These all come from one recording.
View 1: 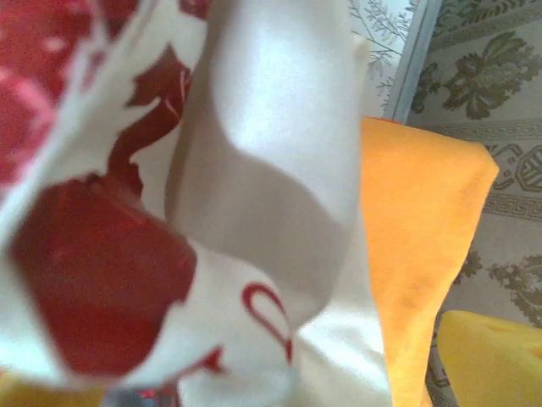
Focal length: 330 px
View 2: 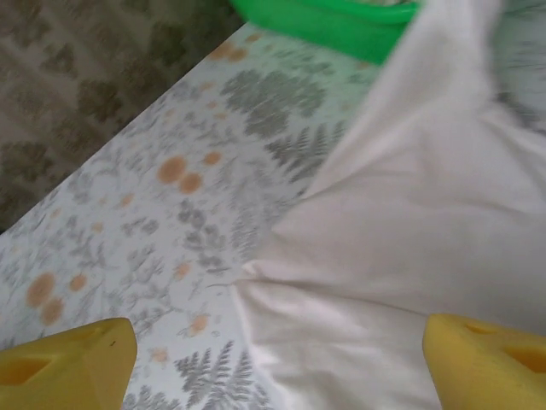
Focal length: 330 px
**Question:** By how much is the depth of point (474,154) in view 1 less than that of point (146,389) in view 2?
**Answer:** 9.8 centimetres.

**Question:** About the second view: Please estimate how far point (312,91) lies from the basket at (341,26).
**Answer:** 7.5 centimetres.

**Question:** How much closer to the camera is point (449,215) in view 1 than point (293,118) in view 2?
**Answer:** 20.5 centimetres.

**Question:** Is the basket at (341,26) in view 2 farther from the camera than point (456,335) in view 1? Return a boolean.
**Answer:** True

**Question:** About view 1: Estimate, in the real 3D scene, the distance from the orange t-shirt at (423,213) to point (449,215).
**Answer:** 1.7 centimetres.

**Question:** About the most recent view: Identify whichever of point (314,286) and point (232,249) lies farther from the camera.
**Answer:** Point (232,249).

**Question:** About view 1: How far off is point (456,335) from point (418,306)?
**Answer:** 10.2 centimetres.

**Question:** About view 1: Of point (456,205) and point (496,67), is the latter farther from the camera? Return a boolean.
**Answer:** True

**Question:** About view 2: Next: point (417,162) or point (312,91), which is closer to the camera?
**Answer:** Point (417,162).

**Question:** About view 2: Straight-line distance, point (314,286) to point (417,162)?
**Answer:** 14.3 centimetres.

